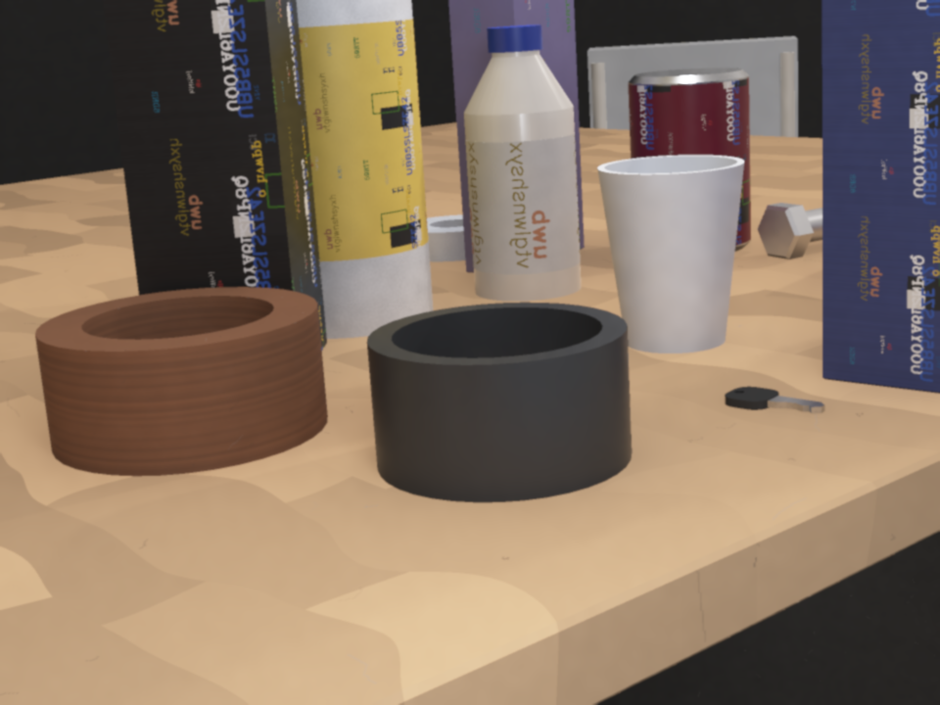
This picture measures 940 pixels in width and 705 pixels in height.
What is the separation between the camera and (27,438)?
0.583 meters

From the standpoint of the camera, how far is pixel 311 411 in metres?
0.557

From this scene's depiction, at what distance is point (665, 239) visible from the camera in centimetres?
63.0

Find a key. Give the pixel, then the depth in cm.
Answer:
(768, 400), 55.8 cm

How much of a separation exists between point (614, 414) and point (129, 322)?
0.731 ft

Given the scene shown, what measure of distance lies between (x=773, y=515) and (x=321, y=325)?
1.006 ft

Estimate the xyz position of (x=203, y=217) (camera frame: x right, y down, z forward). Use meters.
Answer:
(-0.117, -0.059, 0.619)

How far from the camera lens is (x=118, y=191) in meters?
1.379

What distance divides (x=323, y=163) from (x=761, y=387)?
0.811ft

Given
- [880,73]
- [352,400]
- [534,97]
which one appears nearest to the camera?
[880,73]

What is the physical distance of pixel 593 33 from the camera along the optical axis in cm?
417.1

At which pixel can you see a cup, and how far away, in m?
[673,247], 0.631 m

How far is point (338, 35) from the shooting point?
684 mm

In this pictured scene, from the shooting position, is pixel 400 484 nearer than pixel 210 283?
Yes

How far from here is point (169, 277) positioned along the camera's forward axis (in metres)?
0.627

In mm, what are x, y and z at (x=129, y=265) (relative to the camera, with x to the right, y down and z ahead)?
(-233, -59, 967)

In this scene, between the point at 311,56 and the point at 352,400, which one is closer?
the point at 352,400

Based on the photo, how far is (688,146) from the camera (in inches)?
33.49

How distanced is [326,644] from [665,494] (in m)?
0.143
